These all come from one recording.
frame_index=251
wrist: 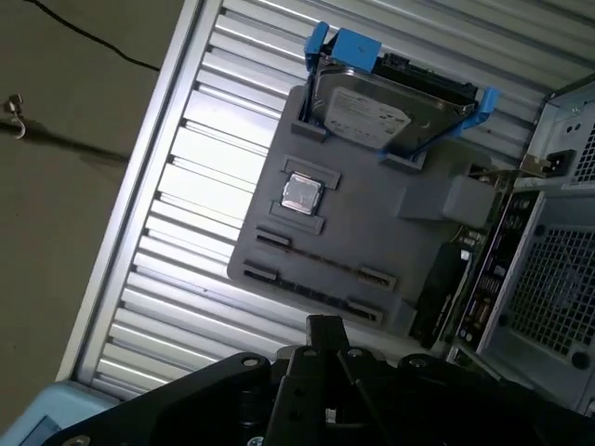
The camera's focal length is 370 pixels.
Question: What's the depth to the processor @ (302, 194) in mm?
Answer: 355mm from the camera.

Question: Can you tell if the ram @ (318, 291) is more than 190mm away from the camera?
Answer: yes

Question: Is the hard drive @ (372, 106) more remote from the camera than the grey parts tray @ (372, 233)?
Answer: no

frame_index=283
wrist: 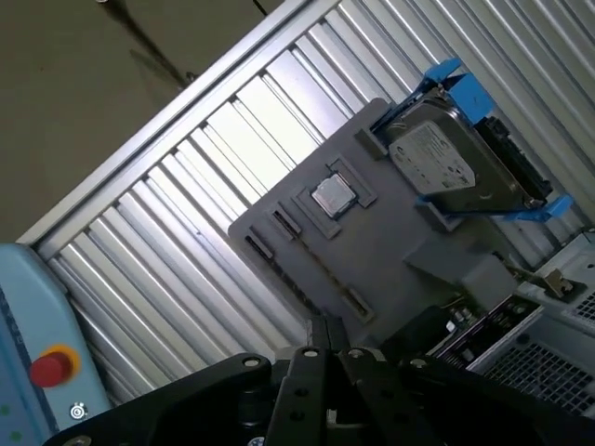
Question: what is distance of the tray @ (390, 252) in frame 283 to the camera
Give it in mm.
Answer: Estimated at 372mm.

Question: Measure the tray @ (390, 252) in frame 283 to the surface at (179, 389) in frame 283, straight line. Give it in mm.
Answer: Looks like 306mm.

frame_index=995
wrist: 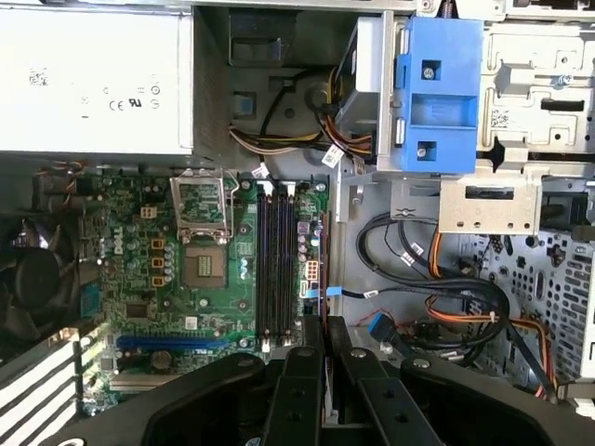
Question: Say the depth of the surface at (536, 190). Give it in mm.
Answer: Maybe 214mm.

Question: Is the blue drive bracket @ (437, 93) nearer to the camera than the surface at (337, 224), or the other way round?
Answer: It looks like the blue drive bracket @ (437, 93) is nearer.

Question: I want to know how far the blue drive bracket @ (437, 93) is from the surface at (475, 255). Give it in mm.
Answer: Just about 226mm.

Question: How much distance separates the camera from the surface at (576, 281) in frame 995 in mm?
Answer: 237mm.

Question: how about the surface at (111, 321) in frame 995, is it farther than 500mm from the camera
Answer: no

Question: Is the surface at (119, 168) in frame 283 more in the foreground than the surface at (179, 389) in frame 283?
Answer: no

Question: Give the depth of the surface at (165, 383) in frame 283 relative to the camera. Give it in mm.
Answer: Looks like 370mm.

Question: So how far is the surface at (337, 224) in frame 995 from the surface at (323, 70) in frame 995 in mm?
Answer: About 149mm.

